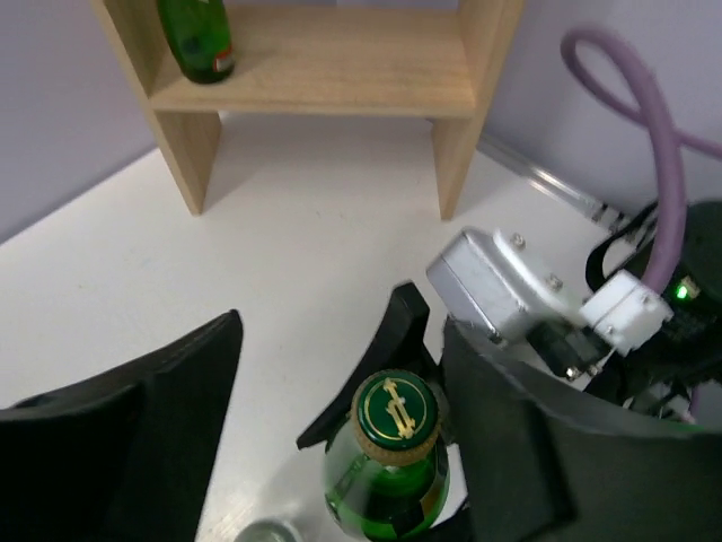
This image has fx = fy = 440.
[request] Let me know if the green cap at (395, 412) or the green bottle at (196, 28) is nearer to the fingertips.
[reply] the green cap
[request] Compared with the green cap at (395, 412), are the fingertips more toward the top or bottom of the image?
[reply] top
